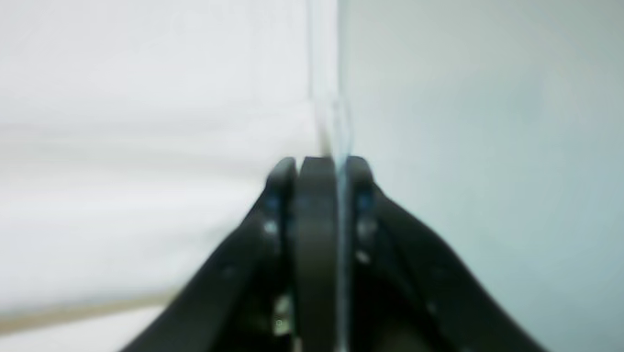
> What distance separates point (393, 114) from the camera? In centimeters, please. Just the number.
14.1
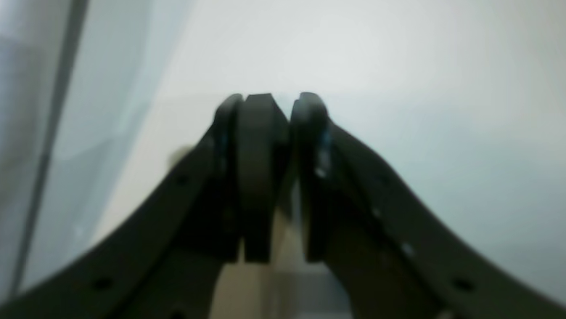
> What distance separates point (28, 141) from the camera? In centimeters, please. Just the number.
11.2
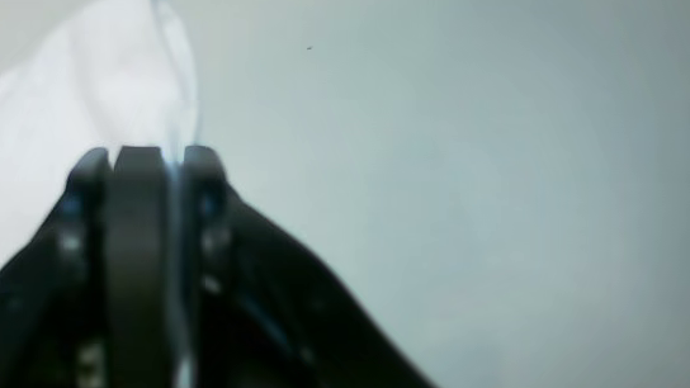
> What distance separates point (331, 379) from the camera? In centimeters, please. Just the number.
7.0
